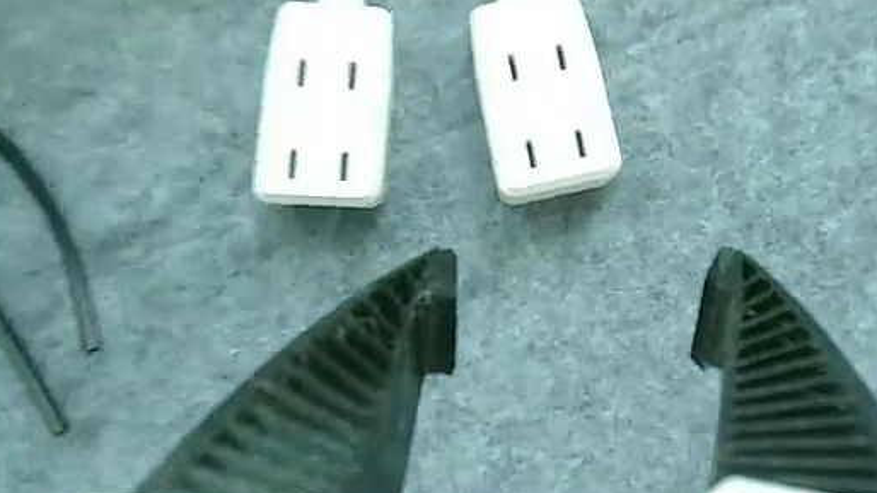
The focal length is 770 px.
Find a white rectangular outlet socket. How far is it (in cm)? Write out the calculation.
Location: (323, 103)
Opposite edges: (263, 87), (391, 101)
Size in the image = sqrt((391 - 263)**2 + (101 - 87)**2) = 129 px
Real size ~ 3.1 cm
Distance = focal length * real size / size in the image = 770 * 3.1 / 129 = 18.5 cm
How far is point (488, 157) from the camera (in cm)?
20.4
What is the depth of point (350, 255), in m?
0.201
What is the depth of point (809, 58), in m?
0.209
